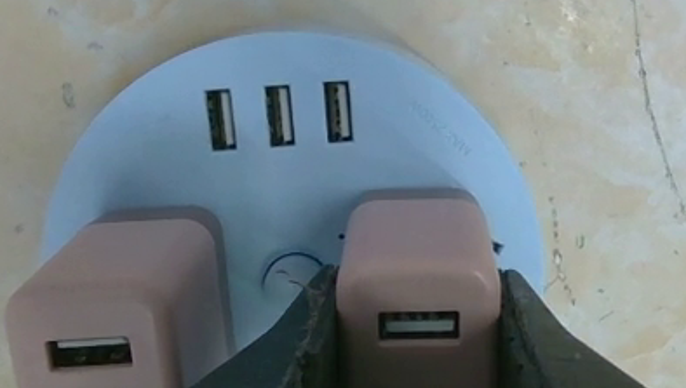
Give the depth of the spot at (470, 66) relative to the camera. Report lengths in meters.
Looks like 0.193 m.
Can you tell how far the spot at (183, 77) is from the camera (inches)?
6.2 in, roughly.
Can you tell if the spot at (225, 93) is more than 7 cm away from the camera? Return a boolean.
true
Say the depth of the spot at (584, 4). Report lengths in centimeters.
Roughly 19.2 cm from the viewpoint.
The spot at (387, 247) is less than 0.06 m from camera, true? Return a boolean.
false
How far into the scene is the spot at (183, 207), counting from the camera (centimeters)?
Depth: 16.0 cm.
